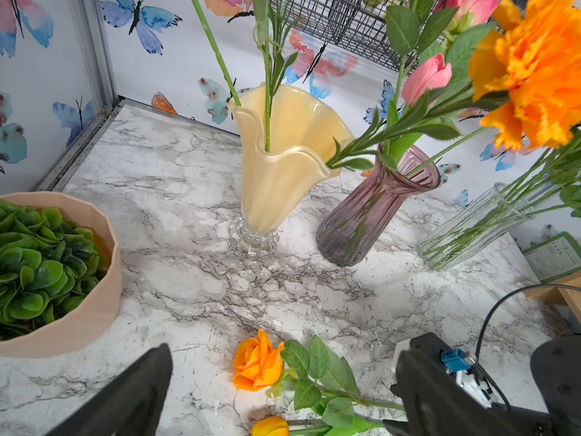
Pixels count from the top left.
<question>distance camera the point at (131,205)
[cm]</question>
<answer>39.1</answer>
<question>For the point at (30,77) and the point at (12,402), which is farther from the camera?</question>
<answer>point at (30,77)</answer>
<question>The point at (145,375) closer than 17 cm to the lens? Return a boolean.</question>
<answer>True</answer>
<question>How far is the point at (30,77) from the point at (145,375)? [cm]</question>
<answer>50.8</answer>
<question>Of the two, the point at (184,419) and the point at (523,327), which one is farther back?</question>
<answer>point at (523,327)</answer>
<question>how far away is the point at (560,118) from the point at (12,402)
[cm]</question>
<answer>47.6</answer>
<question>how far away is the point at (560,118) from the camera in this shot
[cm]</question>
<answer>12.3</answer>
